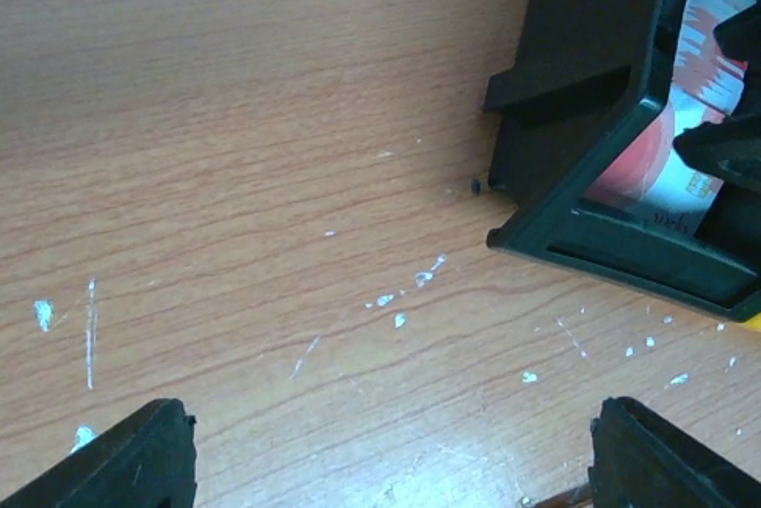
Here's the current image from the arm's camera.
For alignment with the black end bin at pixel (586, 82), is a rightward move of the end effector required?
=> yes
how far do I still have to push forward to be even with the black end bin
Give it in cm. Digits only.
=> 10.3
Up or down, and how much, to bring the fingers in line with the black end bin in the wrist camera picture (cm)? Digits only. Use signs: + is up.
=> 3.2
